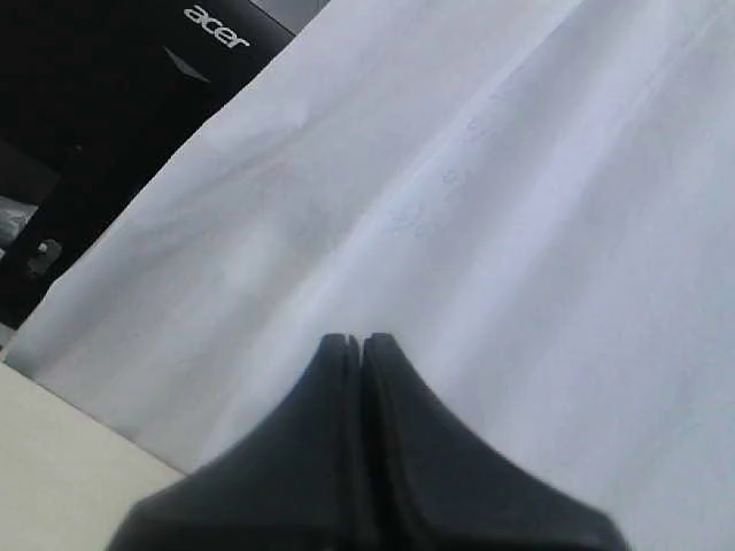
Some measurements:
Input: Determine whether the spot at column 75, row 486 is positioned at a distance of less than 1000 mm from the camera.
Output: Yes
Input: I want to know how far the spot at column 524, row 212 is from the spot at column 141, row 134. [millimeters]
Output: Best guess: 485 mm.
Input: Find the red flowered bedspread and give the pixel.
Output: I can't find the red flowered bedspread in this picture.
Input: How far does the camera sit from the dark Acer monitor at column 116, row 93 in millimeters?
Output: It's 708 mm away.
